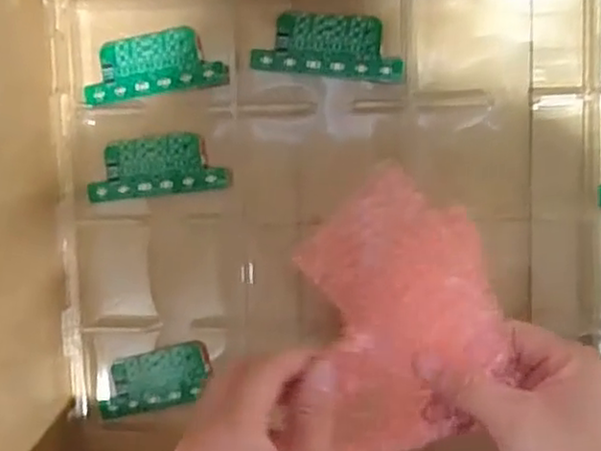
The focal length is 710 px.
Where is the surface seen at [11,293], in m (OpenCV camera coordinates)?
(-0.244, 0.057, 0.619)

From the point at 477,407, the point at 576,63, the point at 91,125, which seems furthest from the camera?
the point at 91,125

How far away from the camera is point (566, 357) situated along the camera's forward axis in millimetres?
318

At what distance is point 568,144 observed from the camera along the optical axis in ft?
1.99

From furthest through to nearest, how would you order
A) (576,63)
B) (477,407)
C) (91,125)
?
(91,125), (576,63), (477,407)

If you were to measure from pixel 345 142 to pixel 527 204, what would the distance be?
0.564ft

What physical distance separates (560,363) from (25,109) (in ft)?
1.66

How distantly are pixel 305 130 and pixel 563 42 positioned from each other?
0.24m

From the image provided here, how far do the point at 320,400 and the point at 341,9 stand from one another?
41.1 cm

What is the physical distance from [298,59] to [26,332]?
0.34 meters

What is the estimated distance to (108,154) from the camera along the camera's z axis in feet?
2.22

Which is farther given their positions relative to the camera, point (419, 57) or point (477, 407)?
point (419, 57)

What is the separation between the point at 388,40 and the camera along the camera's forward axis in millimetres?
635

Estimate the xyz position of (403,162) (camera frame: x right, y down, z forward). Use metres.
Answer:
(0.093, -0.057, 0.642)

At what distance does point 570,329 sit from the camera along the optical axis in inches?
24.59

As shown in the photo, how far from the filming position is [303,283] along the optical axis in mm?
634

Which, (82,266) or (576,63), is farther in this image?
(82,266)

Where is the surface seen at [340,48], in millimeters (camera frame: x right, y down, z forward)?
(36, -156, 627)

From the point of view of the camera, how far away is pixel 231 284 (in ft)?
2.18

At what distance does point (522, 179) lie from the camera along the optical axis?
0.62 m

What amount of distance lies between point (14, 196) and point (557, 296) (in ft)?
1.57

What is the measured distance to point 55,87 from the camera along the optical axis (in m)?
0.67

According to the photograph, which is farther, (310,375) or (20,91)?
(20,91)
